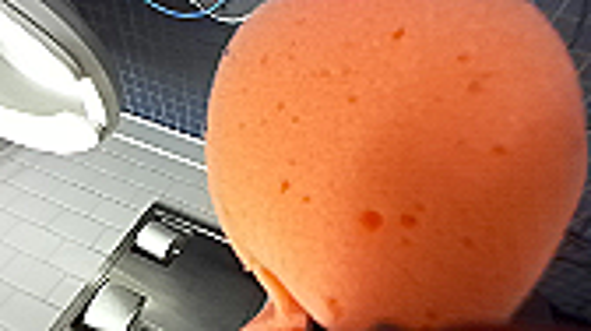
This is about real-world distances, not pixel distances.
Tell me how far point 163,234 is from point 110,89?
464 mm

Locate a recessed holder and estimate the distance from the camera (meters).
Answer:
[184, 294], 0.864 meters

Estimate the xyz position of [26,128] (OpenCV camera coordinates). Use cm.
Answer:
(-58.6, -9.0, 68.5)

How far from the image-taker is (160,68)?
1.016 meters

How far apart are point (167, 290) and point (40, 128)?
515mm

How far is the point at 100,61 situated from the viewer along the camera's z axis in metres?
0.541

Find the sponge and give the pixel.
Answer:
[395, 167]

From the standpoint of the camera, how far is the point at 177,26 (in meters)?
0.878

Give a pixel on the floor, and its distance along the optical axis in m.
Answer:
(167,68), 1.004 m

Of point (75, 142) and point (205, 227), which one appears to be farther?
point (205, 227)

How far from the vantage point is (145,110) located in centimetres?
121.8

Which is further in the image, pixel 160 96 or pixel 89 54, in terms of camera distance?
pixel 160 96

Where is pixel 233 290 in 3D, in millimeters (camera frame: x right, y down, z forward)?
(-153, 351, 882)

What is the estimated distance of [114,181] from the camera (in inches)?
42.20

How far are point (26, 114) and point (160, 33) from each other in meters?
0.423

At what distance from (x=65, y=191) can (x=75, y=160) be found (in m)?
0.136

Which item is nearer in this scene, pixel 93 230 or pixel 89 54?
pixel 89 54

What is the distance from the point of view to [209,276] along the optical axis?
35.24 inches

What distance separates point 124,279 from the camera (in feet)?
2.840

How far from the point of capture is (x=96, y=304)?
792 mm
